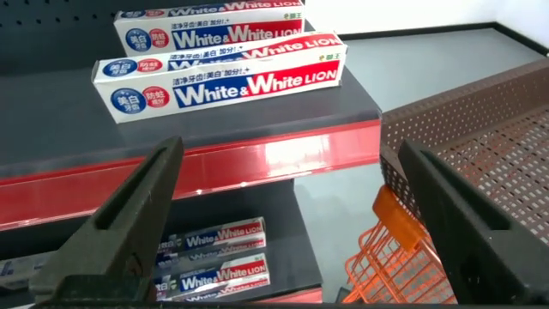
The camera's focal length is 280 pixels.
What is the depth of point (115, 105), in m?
0.244
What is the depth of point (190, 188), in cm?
24.6
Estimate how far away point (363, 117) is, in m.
0.256
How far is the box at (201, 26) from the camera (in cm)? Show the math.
Actual size ≈ 21.1 cm
Edge pixels: (118, 34), (303, 17)
Size in pixels = sqrt((303 - 118)^2 + (34 - 17)^2) = 186 px
Depth = focal length * actual size / size in pixels = 280 * 21.1 / 186 = 31.8 cm
